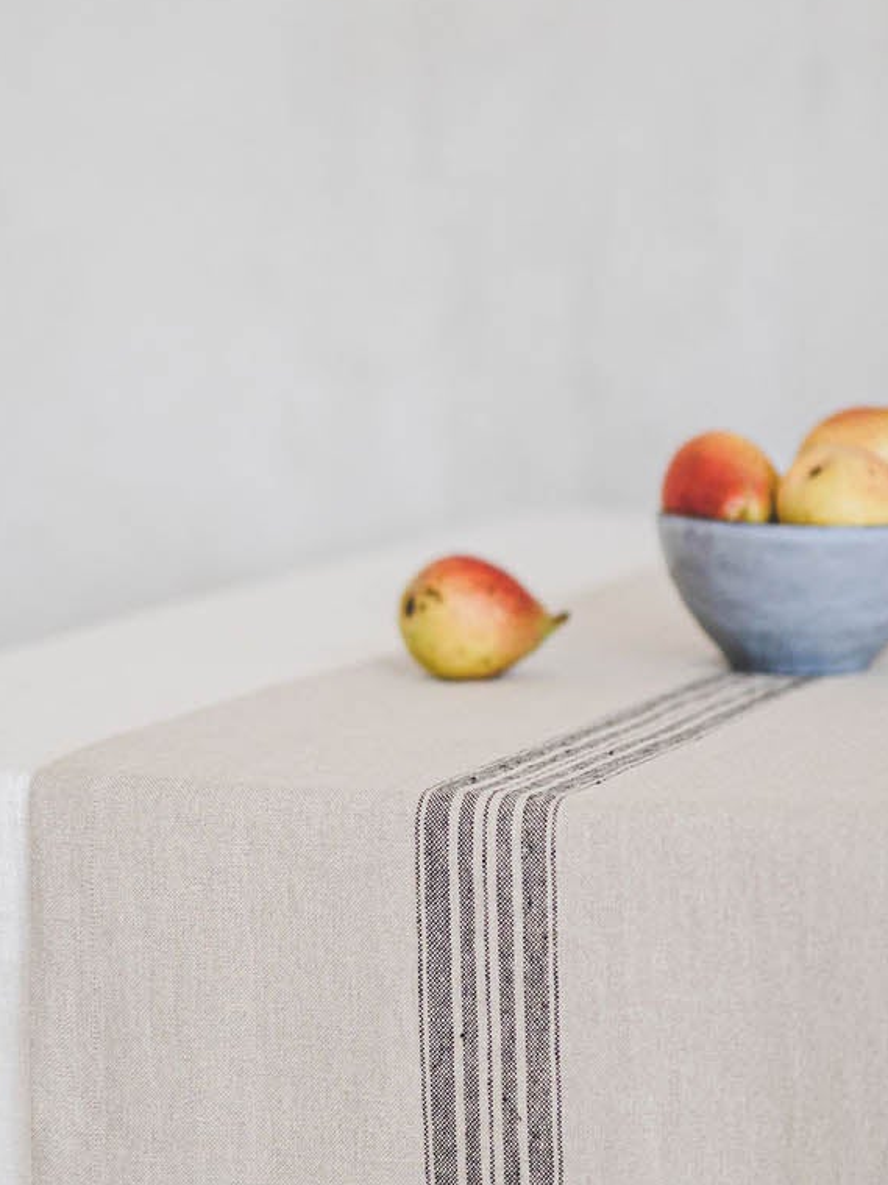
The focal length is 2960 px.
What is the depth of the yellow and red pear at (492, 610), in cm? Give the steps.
Edges: (398, 618), (567, 618)
Physical size ≈ 10.0 cm
Apparent size = 567 - 398 = 169 px
Distance = focal length · physical size / apparent size = 2960 · 10.0 / 169 = 175.1 cm
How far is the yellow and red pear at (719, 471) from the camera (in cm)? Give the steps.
Edges: (660, 484), (778, 484)
Physical size ≈ 6.8 cm
Apparent size = 778 - 660 = 118 px
Distance = focal length · physical size / apparent size = 2960 · 6.8 / 118 = 170.6 cm
